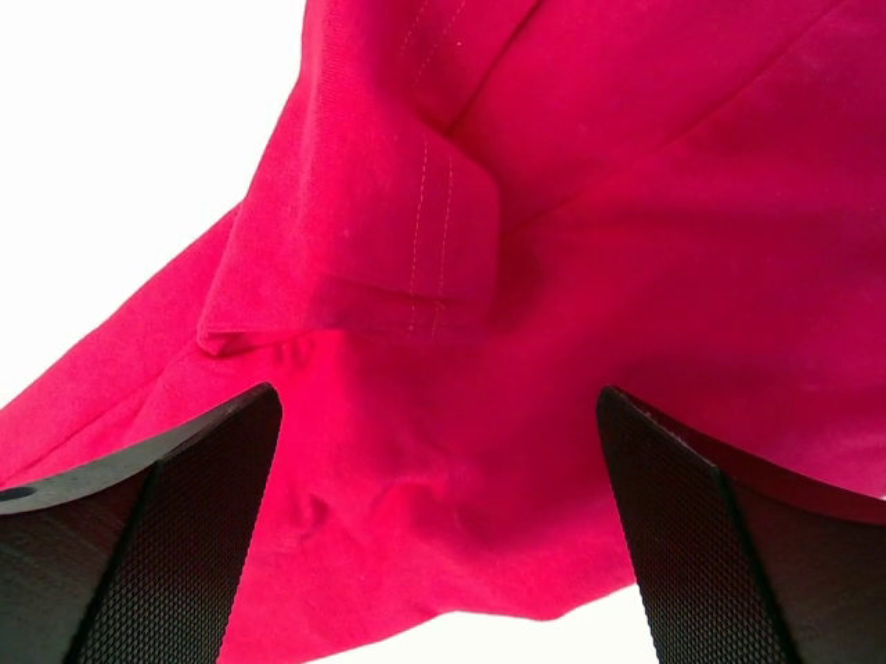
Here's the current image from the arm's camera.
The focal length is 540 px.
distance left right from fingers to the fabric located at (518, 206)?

right: 2.3 centimetres

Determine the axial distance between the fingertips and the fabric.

about 4.1 centimetres

